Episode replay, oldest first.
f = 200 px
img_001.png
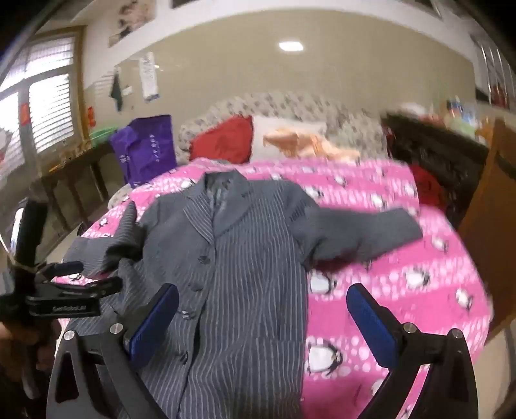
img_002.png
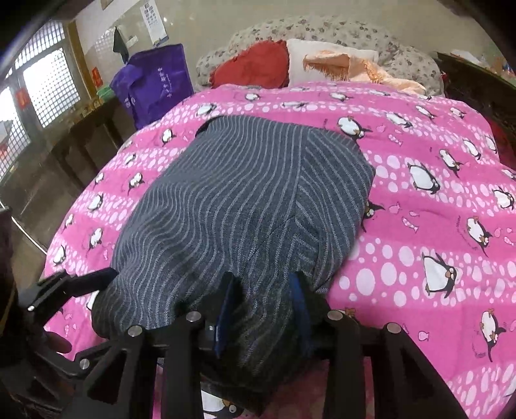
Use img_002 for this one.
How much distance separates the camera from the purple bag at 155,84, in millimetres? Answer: 533 mm
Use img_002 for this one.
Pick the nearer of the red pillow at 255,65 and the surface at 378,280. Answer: the surface at 378,280
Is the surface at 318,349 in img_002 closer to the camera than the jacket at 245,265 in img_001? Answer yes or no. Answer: yes
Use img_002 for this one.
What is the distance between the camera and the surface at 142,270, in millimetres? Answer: 132 mm
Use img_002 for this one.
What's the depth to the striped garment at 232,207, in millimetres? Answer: 151 mm
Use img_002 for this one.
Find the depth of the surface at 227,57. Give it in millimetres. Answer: 770 mm
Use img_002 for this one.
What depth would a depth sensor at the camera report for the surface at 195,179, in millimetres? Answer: 187 mm
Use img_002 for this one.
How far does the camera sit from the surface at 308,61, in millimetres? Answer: 549 mm
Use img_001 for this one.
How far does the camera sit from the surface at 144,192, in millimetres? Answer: 599 mm
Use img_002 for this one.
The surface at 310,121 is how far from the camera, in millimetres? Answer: 277 mm
